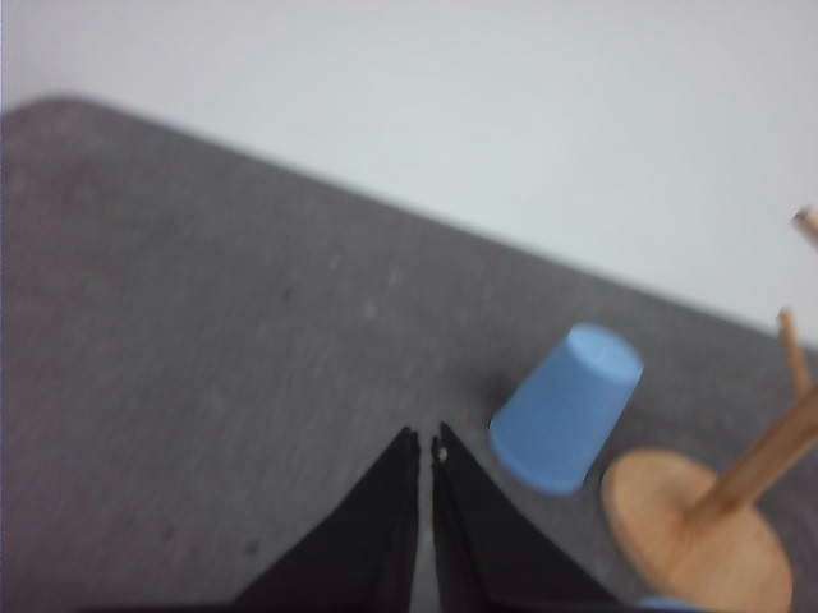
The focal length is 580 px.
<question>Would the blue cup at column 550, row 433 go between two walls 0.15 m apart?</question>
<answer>yes</answer>
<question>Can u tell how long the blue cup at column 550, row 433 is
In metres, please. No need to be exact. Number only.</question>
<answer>0.13</answer>
